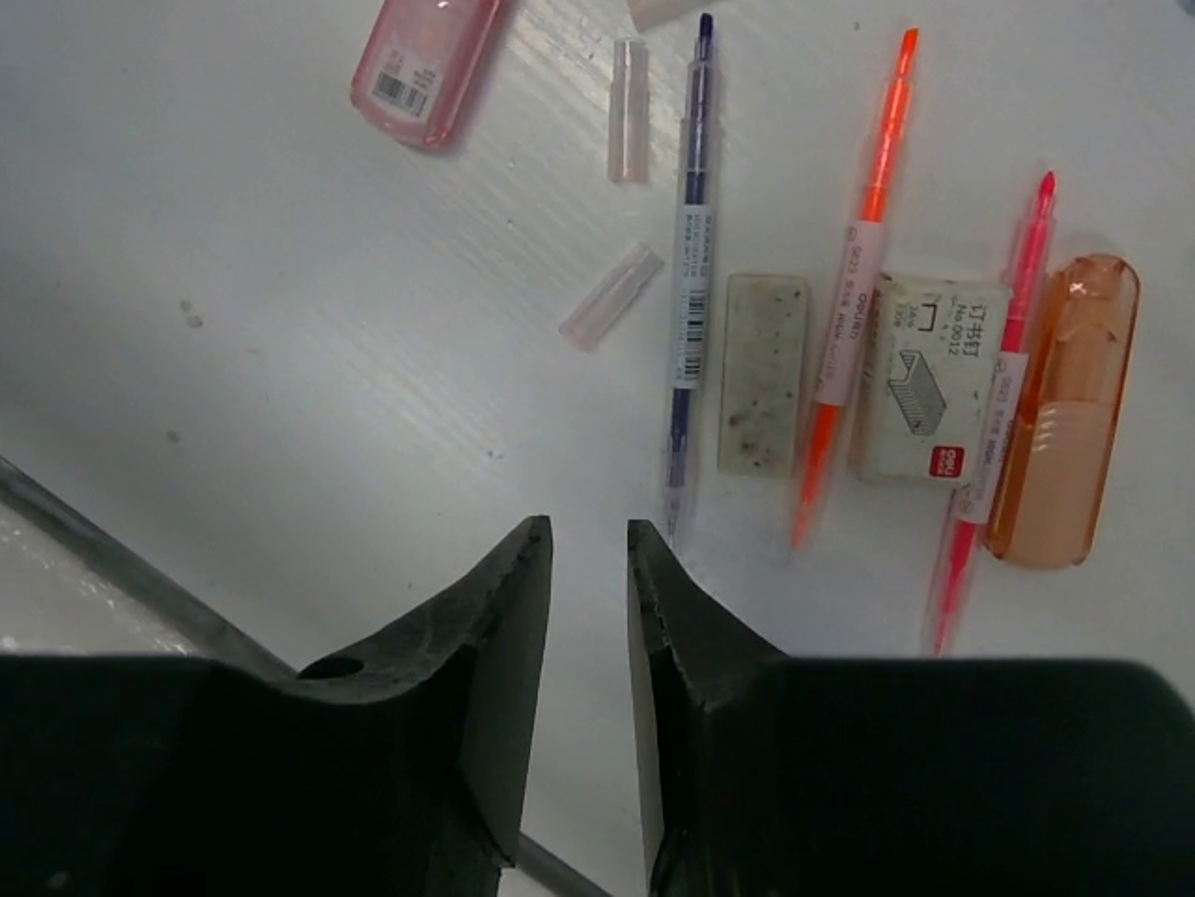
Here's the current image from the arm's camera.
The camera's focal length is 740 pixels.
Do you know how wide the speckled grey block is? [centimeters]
2.1 centimetres
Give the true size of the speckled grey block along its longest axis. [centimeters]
5.5 centimetres
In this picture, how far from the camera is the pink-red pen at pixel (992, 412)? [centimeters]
18.8 centimetres
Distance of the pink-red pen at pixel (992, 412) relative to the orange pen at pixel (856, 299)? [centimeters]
4.5 centimetres
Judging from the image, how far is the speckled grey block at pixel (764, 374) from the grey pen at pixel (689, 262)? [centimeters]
3.6 centimetres
